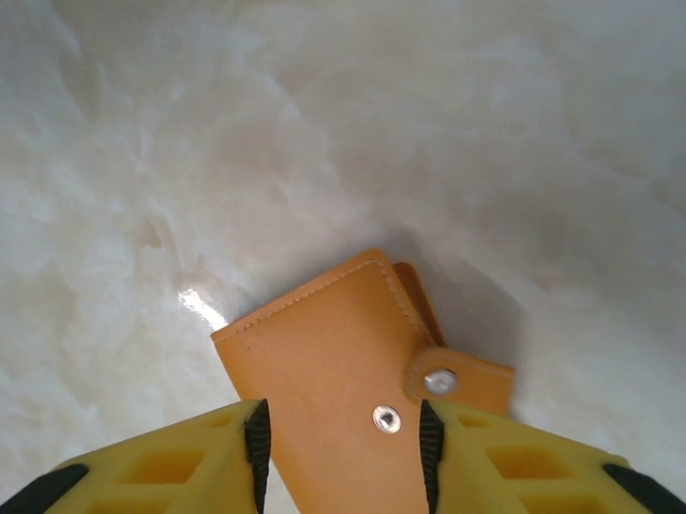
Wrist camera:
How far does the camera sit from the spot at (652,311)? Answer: About 13.5 centimetres
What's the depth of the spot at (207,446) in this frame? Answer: About 7.0 centimetres
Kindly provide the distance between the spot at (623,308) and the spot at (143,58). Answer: About 19.2 centimetres
